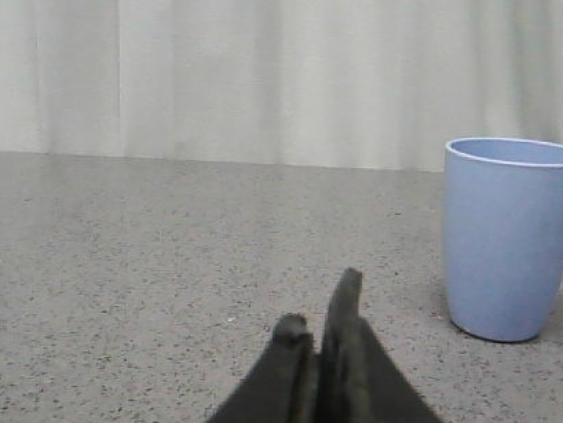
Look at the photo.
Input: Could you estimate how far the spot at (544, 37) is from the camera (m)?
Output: 0.732 m
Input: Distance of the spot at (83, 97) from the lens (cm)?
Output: 78.2 cm
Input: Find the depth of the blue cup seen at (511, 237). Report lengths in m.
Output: 0.347 m
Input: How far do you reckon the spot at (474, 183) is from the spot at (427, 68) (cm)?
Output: 43.8 cm
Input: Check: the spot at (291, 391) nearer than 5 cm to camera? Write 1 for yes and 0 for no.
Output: 0
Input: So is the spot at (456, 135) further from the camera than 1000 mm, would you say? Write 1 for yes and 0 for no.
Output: 0
